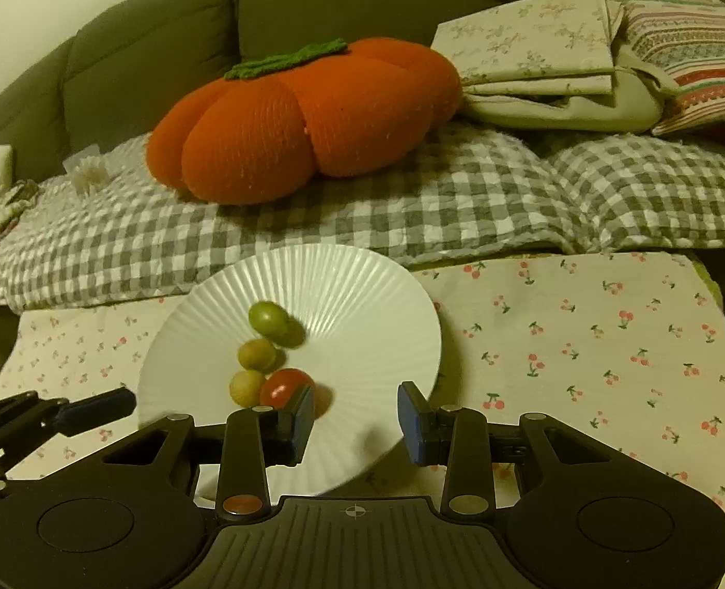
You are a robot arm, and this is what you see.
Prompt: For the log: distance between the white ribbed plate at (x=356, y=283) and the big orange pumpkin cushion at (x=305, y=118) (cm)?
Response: 14.4 centimeters

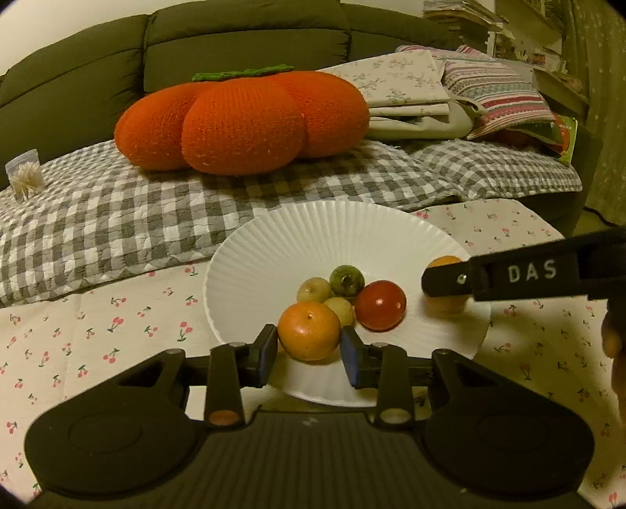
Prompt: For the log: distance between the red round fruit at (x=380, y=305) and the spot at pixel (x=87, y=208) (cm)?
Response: 31.2 centimeters

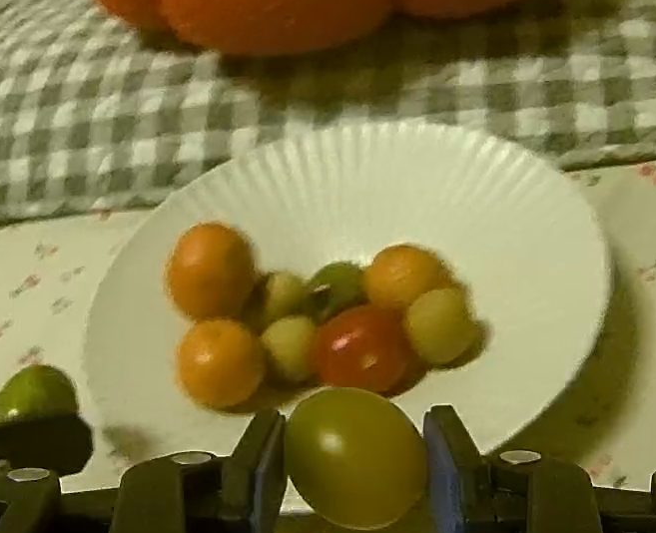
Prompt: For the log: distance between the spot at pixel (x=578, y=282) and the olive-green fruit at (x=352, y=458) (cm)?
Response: 16.0 centimeters

